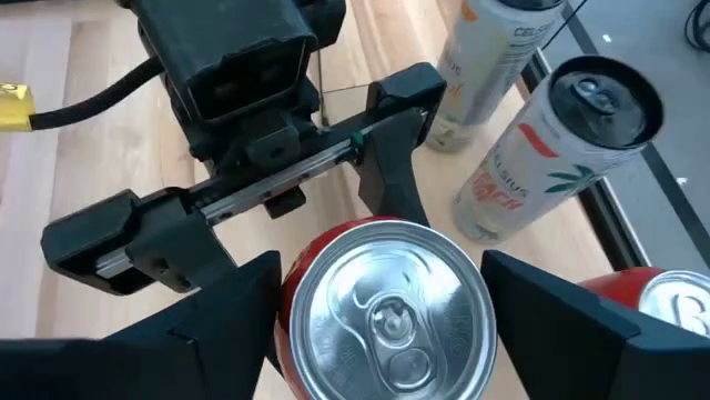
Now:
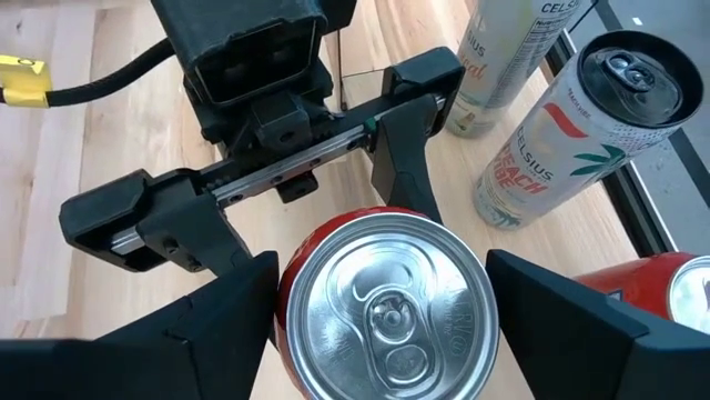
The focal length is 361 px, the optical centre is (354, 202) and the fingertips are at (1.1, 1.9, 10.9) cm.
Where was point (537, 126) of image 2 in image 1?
[512, 145]
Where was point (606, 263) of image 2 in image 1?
[583, 277]
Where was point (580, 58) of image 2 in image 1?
[551, 81]
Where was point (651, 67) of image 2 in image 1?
[617, 90]
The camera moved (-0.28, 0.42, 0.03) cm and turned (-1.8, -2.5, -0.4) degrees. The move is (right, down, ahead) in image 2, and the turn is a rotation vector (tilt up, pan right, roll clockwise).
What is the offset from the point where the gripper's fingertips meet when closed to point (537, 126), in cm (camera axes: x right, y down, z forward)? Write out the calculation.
Same point in image 1: (512, 145)
Lens distortion: small
With the camera's turn undone = (512, 145) rotated by (1.8, 2.5, 0.4) degrees = (533, 133)
Parallax in y = 133 - 126 = 7 px, too small to triangulate
Depth ≈ 20.1 cm
Right of the camera = (x - centre x) · depth / focal length = (537 - 354) · 20.1 / 361 = 10.2 cm
Down from the camera = (y - centre y) · depth / focal length = (126 - 202) · 20.1 / 361 = -4.2 cm
Offset = (right, down, depth) - fingertips = (10.2, -4.2, 20.1) - (1.1, 1.9, 10.9) = (9.1, -6.1, 9.2) cm
Would closing now pinch that exact spot? no
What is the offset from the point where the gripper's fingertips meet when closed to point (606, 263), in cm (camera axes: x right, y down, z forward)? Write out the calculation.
Same point in image 1: (583, 277)
Lens distortion: small
With the camera's turn undone = (583, 277) rotated by (1.8, 2.5, 0.4) degrees = (604, 269)
Parallax in y = 269 - 263 = 6 px, too small to triangulate
Depth ≈ 28.9 cm
Right of the camera ≈ 20.4 cm
Down from the camera ≈ 5.0 cm
Offset = (right, down, depth) - fingertips = (20.4, 5.0, 28.9) - (1.1, 1.9, 10.9) = (19.3, 3.1, 18.0) cm
Would closing now pinch that exact spot? no
